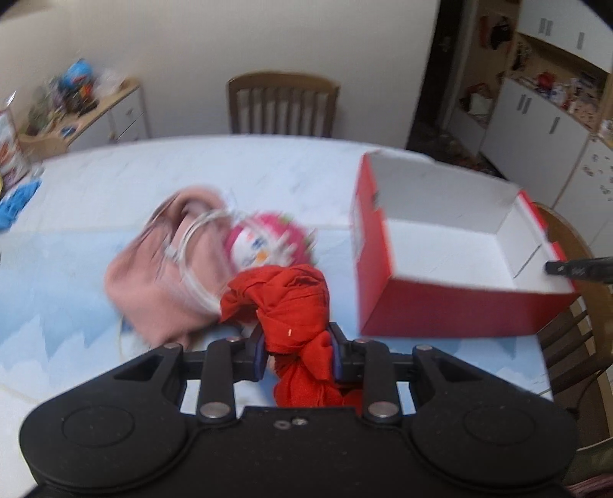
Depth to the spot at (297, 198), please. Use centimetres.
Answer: around 48 cm
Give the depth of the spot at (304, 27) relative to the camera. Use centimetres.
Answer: around 86 cm
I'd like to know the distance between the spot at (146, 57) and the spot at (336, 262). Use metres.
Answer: around 1.21 m
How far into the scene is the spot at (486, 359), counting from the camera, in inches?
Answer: around 12 in
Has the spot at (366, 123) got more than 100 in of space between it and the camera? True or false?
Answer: false
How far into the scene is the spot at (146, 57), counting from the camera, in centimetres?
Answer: around 84 cm
